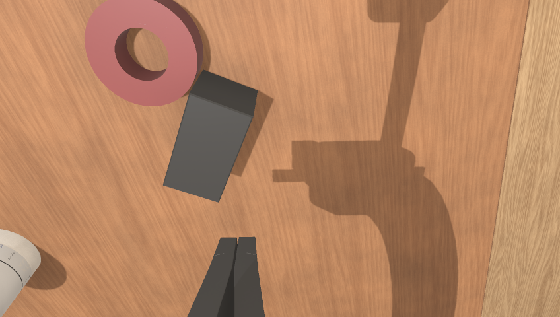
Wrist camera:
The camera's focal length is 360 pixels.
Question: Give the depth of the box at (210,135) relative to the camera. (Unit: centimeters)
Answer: Around 21.8 cm.

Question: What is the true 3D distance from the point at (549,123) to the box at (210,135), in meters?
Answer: Best guess: 1.171 m.

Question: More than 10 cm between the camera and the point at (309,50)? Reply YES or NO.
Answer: YES.

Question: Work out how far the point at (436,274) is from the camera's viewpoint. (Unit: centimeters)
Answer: The depth is 34.5 cm.

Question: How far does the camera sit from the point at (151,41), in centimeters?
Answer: Looks like 23.1 cm.

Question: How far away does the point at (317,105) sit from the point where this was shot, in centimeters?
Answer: Depth: 25.4 cm.

